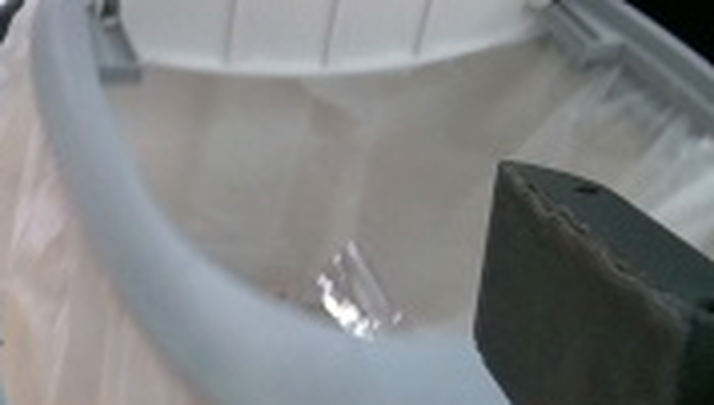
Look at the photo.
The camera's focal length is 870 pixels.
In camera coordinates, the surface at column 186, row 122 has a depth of 257 millimetres.
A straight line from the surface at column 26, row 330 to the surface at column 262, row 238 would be 125 millimetres long.
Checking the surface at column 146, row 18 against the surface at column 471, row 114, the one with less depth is the surface at column 146, row 18.
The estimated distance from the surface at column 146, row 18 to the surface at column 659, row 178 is 148 millimetres.
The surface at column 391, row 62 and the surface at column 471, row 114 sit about 37 millimetres from each other.
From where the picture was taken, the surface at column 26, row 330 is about 185 millimetres away.
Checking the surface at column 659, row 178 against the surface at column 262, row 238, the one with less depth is the surface at column 659, row 178.
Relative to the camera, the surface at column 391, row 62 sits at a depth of 278 millimetres.
